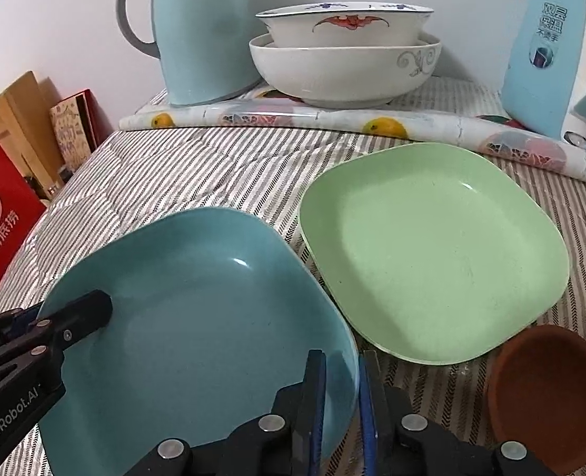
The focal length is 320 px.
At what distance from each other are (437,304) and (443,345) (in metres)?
0.03

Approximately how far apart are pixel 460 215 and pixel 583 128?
0.17 m

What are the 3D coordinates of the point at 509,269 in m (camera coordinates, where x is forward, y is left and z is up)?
(0.167, -0.133, -0.016)

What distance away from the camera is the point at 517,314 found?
5.70 inches

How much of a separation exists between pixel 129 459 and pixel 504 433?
16.9cm

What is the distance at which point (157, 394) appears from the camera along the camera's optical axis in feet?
0.44

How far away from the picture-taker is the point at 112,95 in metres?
0.57

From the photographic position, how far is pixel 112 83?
0.55 metres

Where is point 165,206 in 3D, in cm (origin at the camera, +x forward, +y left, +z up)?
(25.6, 10.7, 2.8)

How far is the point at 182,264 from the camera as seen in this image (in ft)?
0.55

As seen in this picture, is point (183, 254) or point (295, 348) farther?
point (183, 254)

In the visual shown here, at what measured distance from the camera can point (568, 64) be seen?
17.8cm

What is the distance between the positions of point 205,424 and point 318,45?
28.3cm

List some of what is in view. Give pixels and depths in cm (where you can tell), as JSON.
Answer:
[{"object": "blue kettle", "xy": [569, 57], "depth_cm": 17.3}, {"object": "blue square plate", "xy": [196, 330], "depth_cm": 14.9}, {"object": "patterned mat", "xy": [386, 122], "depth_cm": 25.4}, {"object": "teal thermos jug", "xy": [196, 14]}, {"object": "green square plate", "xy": [433, 250], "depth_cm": 18.5}]

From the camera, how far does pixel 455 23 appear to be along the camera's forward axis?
0.31 meters

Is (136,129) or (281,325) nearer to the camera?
(281,325)

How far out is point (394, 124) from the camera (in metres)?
0.25
